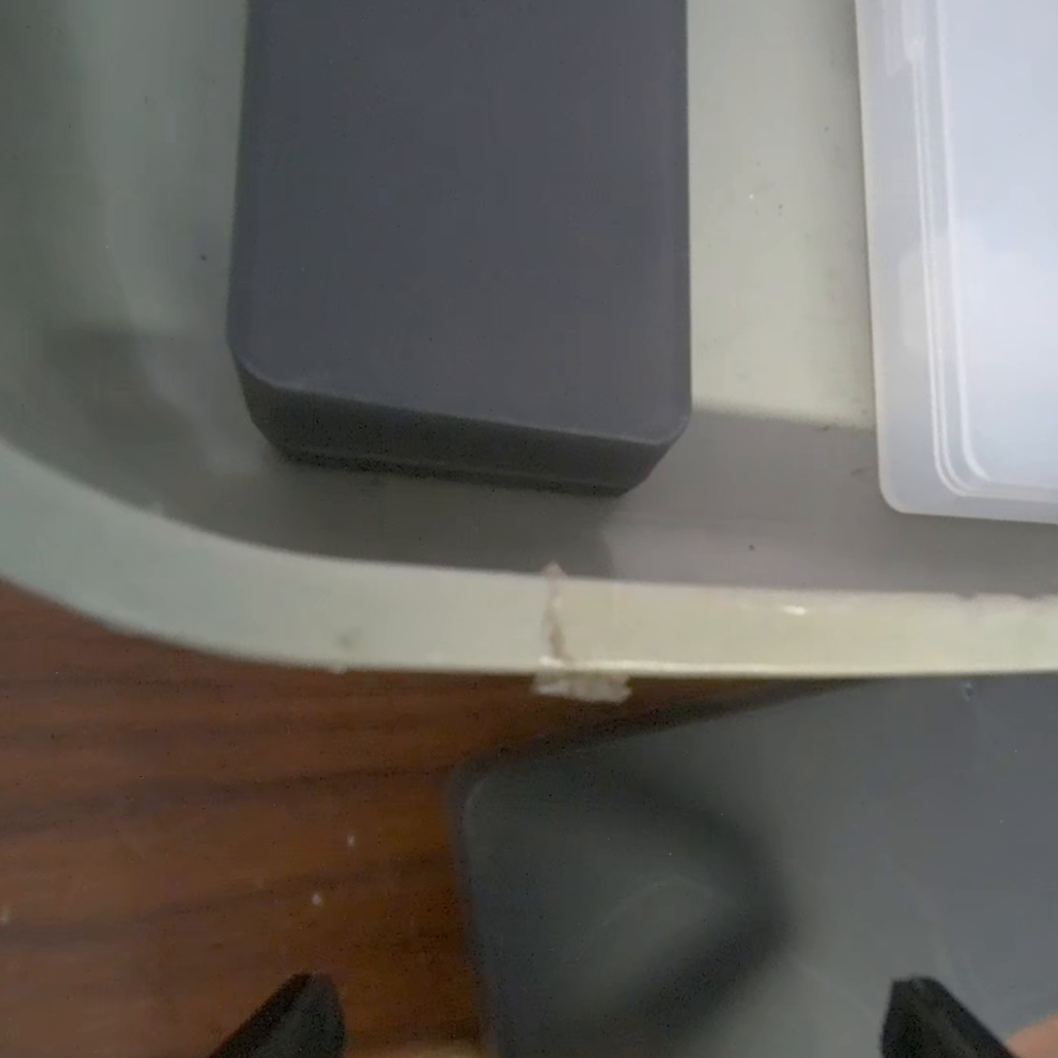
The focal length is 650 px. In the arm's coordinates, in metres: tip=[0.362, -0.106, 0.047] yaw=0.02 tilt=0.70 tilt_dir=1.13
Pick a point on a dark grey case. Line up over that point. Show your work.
Dark grey case: pixel (459, 268)
Going straight down, the gripper lands at: (592, 949)
Gap right in the image ≈ -0.025 m
Gap up in the image ≈ 0.096 m
Image right, in the arm's axes = (cos(yaw), sin(yaw)) = (cos(0.02), sin(0.02)) = (1.000, 0.020)
Image up, in the arm's axes = (-sin(yaw), cos(yaw)) = (-0.020, 1.000)
Move = gap right × image right + gap up × image up = -0.025 × (1.000, 0.020) + 0.096 × (-0.020, 1.000) = (-0.027, 0.096) m
Goal = tip + move = (0.362, -0.106) + (-0.027, 0.096) = (0.335, -0.010) m
Length of the move = √((-0.027)² + 0.096²) = 0.100 m
Lined up before moving (within 0.02 m)? 0.100 ≥ 0.02, so no
